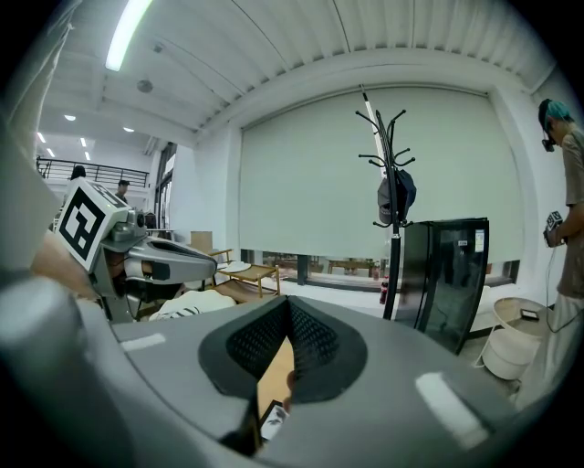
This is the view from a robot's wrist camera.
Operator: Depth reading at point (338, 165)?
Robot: About 118.8 centimetres.
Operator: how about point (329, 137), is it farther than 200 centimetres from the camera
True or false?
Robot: False.
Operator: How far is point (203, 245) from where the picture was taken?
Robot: About 189.1 centimetres.
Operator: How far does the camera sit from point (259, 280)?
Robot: About 91.9 centimetres.
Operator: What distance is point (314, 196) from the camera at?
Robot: About 130.8 centimetres.
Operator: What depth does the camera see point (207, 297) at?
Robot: About 105.8 centimetres.
